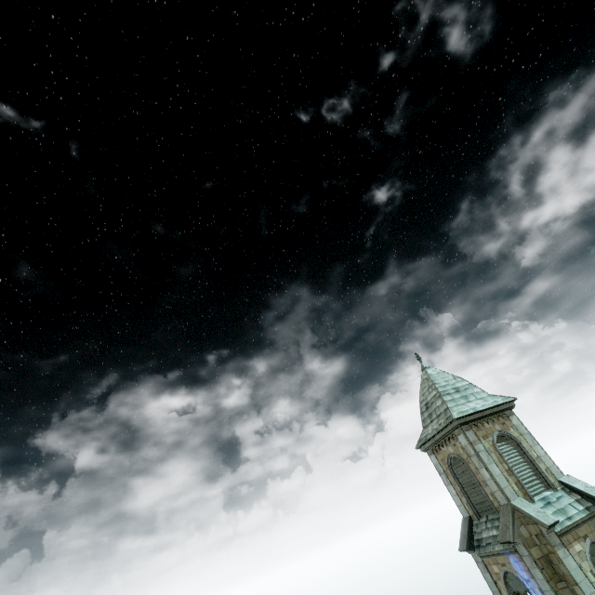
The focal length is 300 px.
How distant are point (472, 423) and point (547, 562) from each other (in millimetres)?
7106

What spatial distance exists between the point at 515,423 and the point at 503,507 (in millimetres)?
5763

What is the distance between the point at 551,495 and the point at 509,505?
296cm

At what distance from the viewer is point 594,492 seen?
55.6 ft

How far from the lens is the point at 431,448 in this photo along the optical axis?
22578 mm

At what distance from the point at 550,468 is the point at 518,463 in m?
2.13

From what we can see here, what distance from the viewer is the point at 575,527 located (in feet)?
52.0

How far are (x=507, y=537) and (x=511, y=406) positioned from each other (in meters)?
8.48

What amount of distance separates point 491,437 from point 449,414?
2.72 meters

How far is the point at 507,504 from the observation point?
17.1 m

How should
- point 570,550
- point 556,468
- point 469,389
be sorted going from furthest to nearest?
point 469,389, point 556,468, point 570,550

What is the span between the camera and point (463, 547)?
18875 mm

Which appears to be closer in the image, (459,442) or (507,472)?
(507,472)

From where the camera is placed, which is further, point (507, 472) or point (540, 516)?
point (507, 472)

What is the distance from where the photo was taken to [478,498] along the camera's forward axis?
19219 mm

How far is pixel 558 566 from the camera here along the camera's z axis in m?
15.0

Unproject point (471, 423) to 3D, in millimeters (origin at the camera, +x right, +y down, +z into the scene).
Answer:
(11765, 8502, 20078)

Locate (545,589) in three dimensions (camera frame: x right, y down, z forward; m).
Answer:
(12.45, 14.70, 14.95)

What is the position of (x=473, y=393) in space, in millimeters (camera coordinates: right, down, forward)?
(13287, 7257, 22438)

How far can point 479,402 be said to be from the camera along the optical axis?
21484mm

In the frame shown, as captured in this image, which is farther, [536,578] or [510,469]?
[510,469]

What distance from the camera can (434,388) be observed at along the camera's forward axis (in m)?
23.0

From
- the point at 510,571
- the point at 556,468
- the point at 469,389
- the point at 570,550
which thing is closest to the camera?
the point at 570,550
